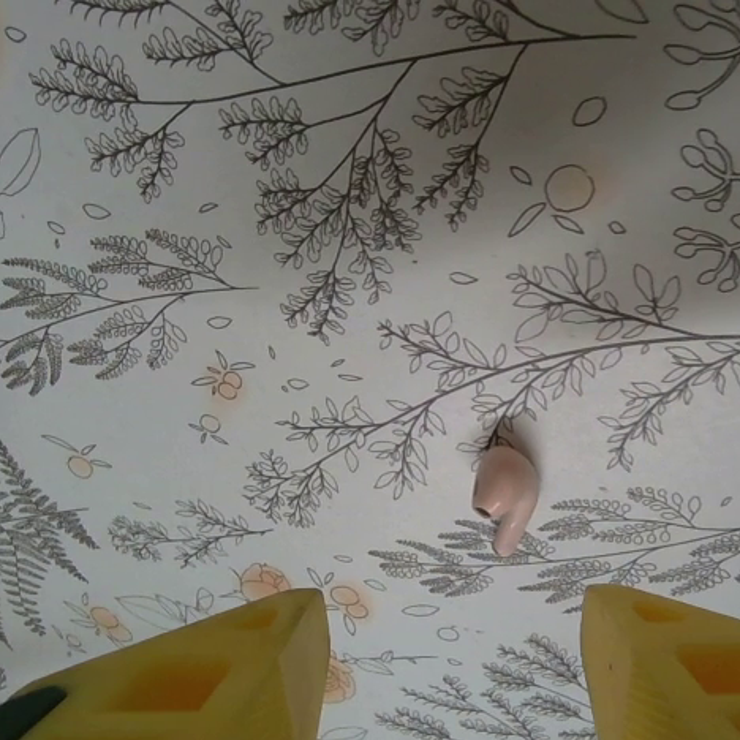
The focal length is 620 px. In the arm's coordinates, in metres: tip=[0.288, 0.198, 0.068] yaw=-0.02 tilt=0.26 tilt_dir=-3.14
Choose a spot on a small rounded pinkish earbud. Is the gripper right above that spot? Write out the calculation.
Small rounded pinkish earbud: at (503, 497)
Where the gripper would land: (509, 441)
Error right in the image ≈ 0.000 m
Error up in the image ≈ -0.009 m
Image right, in the arm's axes = (cos(yaw), sin(yaw)) = (cos(-0.02), sin(-0.02)) = (1.000, -0.020)
Image up, in the arm's axes = (-sin(yaw), cos(yaw)) = (0.020, 1.000)
Move = error right × image right + error up × image up = 0.000 × (1.000, -0.020) + (-0.009) × (0.020, 1.000) = (0.000, -0.009) m
Goal = tip + move = (0.288, 0.198) + (0.000, -0.009) = (0.288, 0.189) m
Length of the move = √(0.000² + (-0.009)²) = 0.009 m
Lined up (within 0.02 m)? 0.009 < 0.02, so yes
